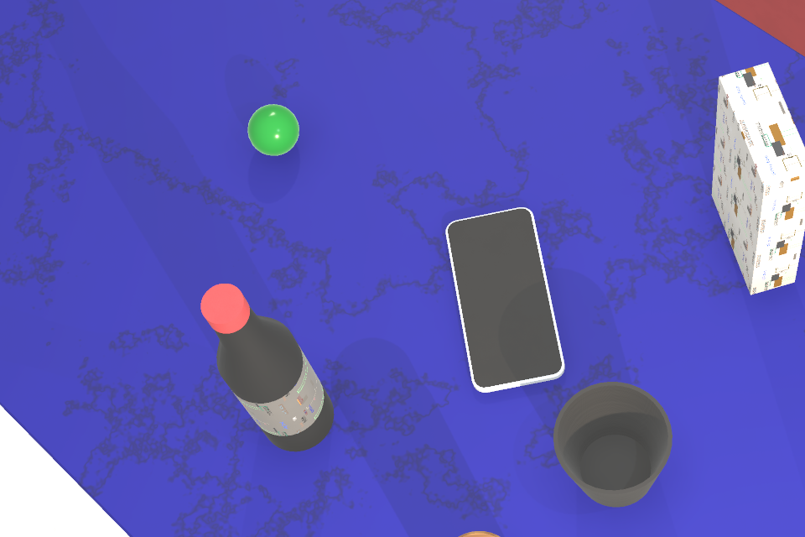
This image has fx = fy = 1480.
How far does the camera sit from the phone at (504, 300)? I need it in millimeters. A rough figure will do. Number only. Answer: 1209
How far does the camera sit from the ball at (273, 129)? I need it in millimeters. A rough figure will do. Number only. Answer: 1276
How far does the camera sit from the bottle at (267, 372)? I need it in millimeters. A rough figure will do. Number only. Answer: 1057
